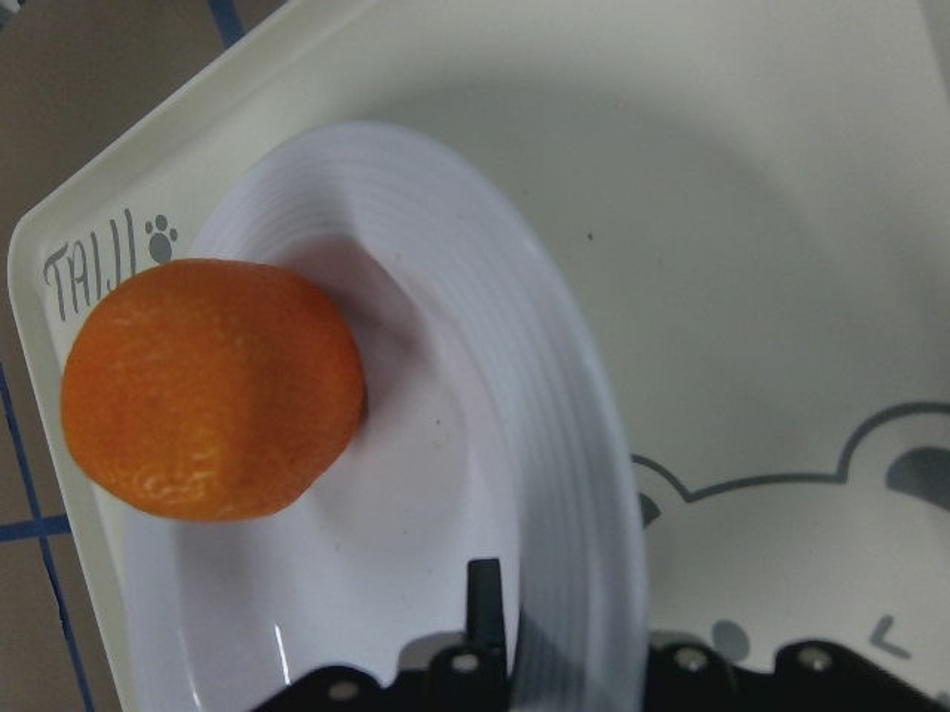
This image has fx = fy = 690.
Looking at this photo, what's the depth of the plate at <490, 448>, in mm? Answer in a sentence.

The estimated depth of the plate at <490, 448> from the camera is 186mm.

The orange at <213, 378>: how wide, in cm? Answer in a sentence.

In reality, the orange at <213, 378> is 7.4cm wide.

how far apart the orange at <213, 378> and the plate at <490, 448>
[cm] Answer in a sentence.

The Euclidean distance from the orange at <213, 378> to the plate at <490, 448> measures 7.3cm.

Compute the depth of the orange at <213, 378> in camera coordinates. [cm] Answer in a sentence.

In this image, the depth of the orange at <213, 378> is roughly 15.4cm.

